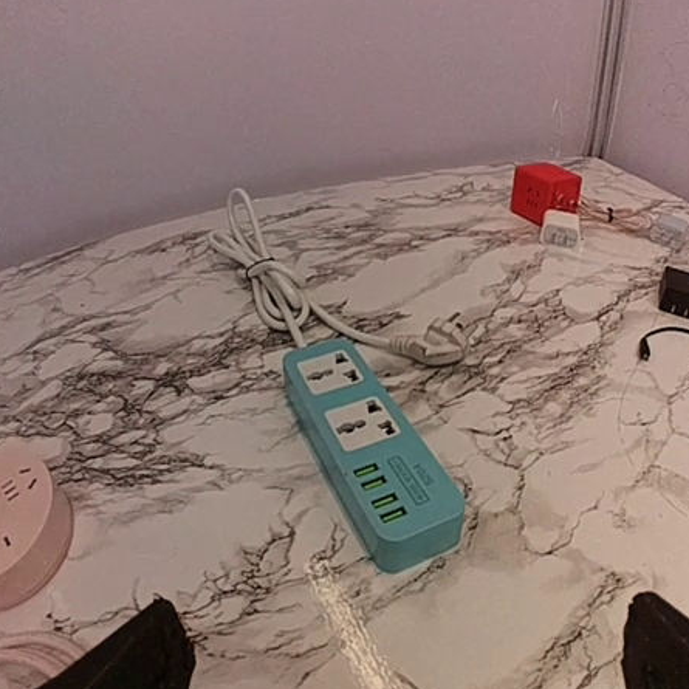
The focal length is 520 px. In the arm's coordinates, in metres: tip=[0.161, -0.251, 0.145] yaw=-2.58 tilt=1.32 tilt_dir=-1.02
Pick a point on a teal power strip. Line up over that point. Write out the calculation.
Teal power strip: at (366, 451)
Going straight down, the gripper lands: below the image
Gap right in the image ≈ -0.016 m
Gap up in the image ≈ 0.146 m
Image right, in the arm's axes = (cos(yaw), sin(yaw)) = (cos(-2.58), sin(-2.58)) = (-0.846, -0.533)
Image up, in the arm's axes = (-sin(yaw), cos(yaw)) = (0.533, -0.846)
Move = gap right * image right + gap up * image up = -0.016 * (-0.846, -0.533) + 0.146 * (0.533, -0.846) = (0.091, -0.115) m
Target = tip + move = (0.161, -0.251) + (0.091, -0.115) = (0.252, -0.366) m
Distance to move = sqrt(0.091^2 + (-0.115)^2) = 0.147 m
Lined up before the move (within 0.02 m)? 0.147 >= 0.02, so no
